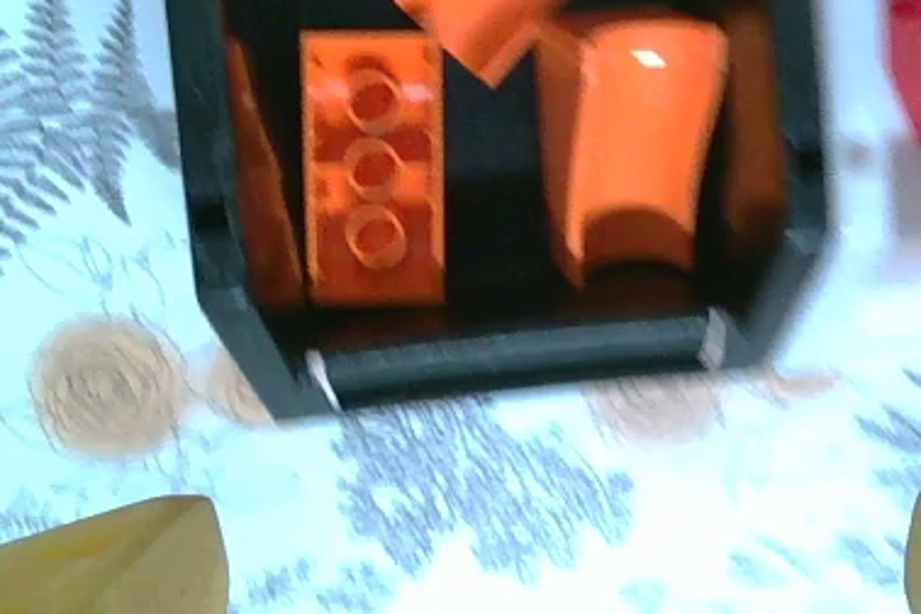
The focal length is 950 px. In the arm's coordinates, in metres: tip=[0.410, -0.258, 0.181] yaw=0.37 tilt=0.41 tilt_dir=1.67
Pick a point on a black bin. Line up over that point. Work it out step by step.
Black bin: at (493, 361)
Where the gripper would land: (499, 302)
Gap right in the image ≈ -0.002 m
Gap up in the image ≈ -0.013 m
Image right, in the arm's axes = (cos(yaw), sin(yaw)) = (cos(0.37), sin(0.37)) = (0.932, 0.362)
Image up, in the arm's axes = (-sin(yaw), cos(yaw)) = (-0.362, 0.932)
Move = gap right · image right + gap up · image up = -0.002 · (0.932, 0.362) + (-0.013) · (-0.362, 0.932) = (0.003, -0.013) m
Goal = tip + move = (0.410, -0.258) + (0.003, -0.013) = (0.413, -0.271) m
Length of the move = √(0.003² + (-0.013)²) = 0.013 m
Lined up before the move (within 0.02 m)? 0.013 < 0.02, so yes
